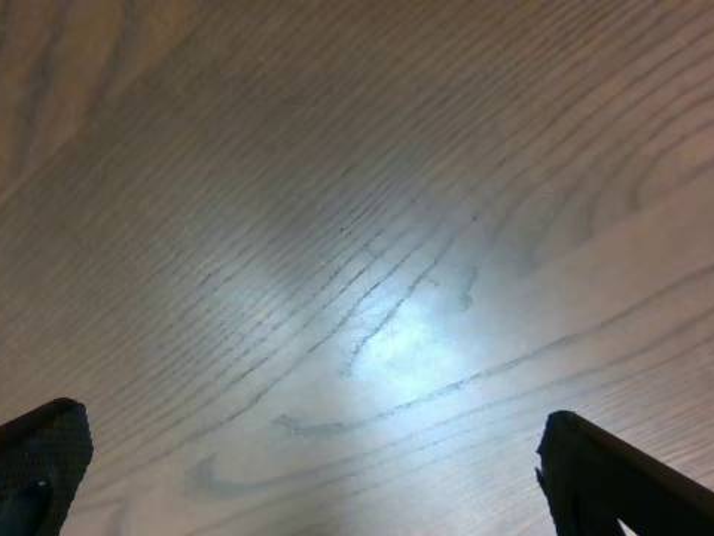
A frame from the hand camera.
1. Which is the far one, point <113, 130> or point <576, 481>?
Point <113, 130>
2. Distance of point <381, 367> from the lens, in centimetres?
26.5 centimeters
3. Find the distance between point <262, 369> and the camera. Answer in centimetres.
26.0 centimeters
4. Is point <430, 328> less than 40 centimeters from the camera? (Y/N)
Y
5. Estimate the distance that separates point <262, 369> and point <430, 328>. Answer in centimetres.
9.3 centimeters
6. What's the distance from my viewpoint to point <366, 167>, in centimetres?
21.4 centimeters
7. Depth reading at point <668, 215>, in centimetres?
23.7 centimeters
8. Point <576, 481> to point <668, 215>, how far, in centimetres?
19.3 centimeters
